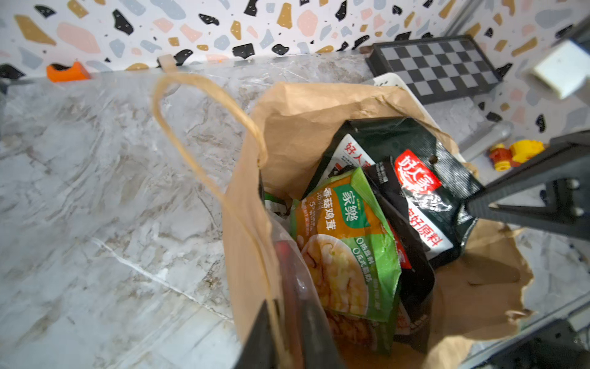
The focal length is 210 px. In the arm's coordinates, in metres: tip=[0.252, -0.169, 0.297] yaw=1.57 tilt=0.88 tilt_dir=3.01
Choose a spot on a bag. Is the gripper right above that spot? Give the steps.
Bag: at (300, 114)
Where the gripper would land: (292, 309)
Offset right in the picture ≈ 0.011 m
Offset up in the picture ≈ 0.129 m
Picture right, in the arm's axes = (cos(yaw), sin(yaw)) = (cos(1.57), sin(1.57)) = (0.001, 1.000)
Picture up, in the arm's axes = (-sin(yaw), cos(yaw)) = (-1.000, 0.001)
Move = offset right * picture right + offset up * picture up = 0.011 * (0.001, 1.000) + 0.129 * (-1.000, 0.001) = (-0.129, 0.011) m
Target = tip + move = (0.252, -0.169) + (-0.129, 0.011) = (0.123, -0.158) m
Length of the move = sqrt((-0.129)^2 + 0.011^2) = 0.129 m
Lined up (within 0.02 m)? 0.129 >= 0.02, so no
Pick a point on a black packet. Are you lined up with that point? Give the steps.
Black packet: at (386, 137)
Where the gripper would land: (292, 309)
Offset right in the picture ≈ 0.097 m
Offset up in the picture ≈ 0.130 m
Picture right, in the arm's axes = (cos(yaw), sin(yaw)) = (cos(1.57), sin(1.57)) = (0.001, 1.000)
Picture up, in the arm's axes = (-sin(yaw), cos(yaw)) = (-1.000, 0.001)
Move = offset right * picture right + offset up * picture up = 0.097 * (0.001, 1.000) + 0.130 * (-1.000, 0.001) = (-0.130, 0.097) m
Target = tip + move = (0.252, -0.169) + (-0.130, 0.097) = (0.122, -0.072) m
Length of the move = sqrt((-0.130)^2 + 0.097^2) = 0.162 m
Lined up (within 0.02 m)? 0.162 >= 0.02, so no
